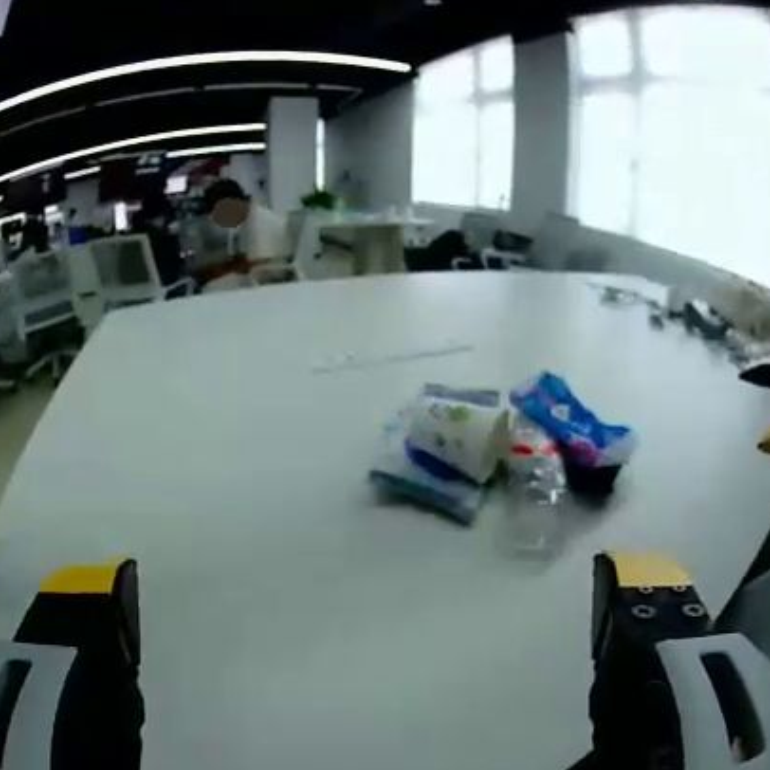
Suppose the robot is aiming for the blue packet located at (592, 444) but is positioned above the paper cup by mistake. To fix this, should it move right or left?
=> right
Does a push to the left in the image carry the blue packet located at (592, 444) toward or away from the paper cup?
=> toward
